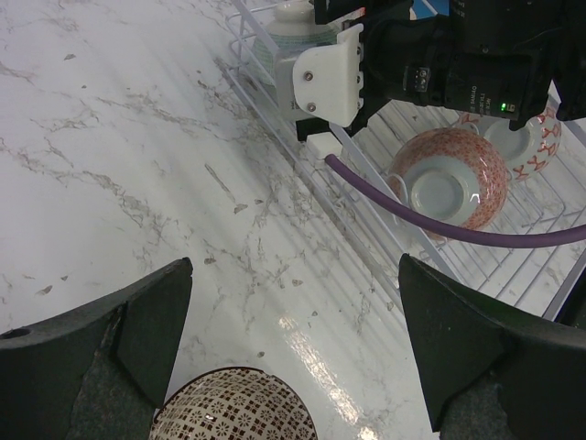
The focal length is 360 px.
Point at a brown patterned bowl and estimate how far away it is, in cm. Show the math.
Pixel: (450, 169)
Opposite edges: (396, 156), (506, 193)
Span in the image = √((506 − 396)² + (193 − 156)²) = 116 px
Physical span ≈ 10.7 cm
Depth = focal length × physical span / span in the image = 360 × 10.7 / 116 = 33.2 cm
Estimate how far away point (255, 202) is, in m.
0.36
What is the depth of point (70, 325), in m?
0.08
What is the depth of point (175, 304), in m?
0.13
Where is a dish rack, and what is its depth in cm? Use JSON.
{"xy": [534, 280], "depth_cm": 45.7}
